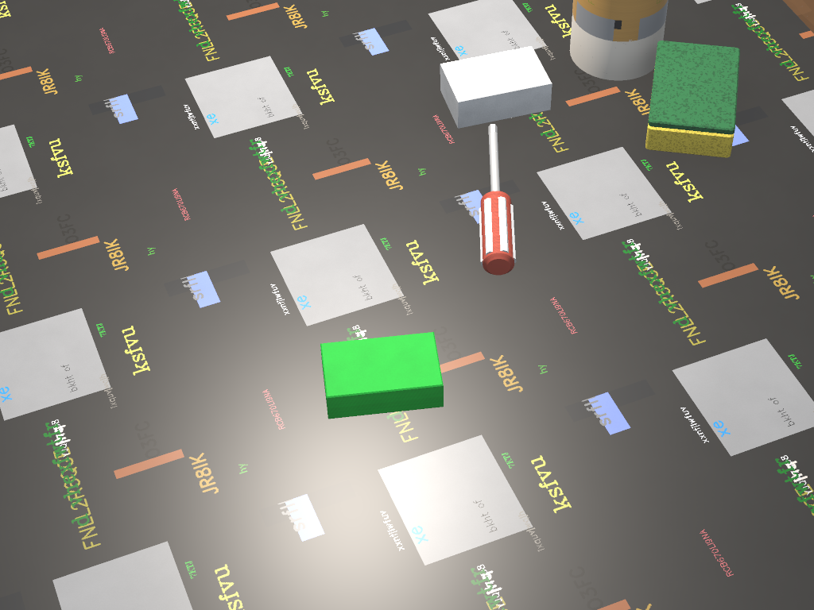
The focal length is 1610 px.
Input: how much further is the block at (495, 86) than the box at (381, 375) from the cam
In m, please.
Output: Roughly 0.19 m.
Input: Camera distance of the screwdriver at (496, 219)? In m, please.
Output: Roughly 1.17 m.
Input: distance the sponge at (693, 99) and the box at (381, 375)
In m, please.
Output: Roughly 0.36 m.
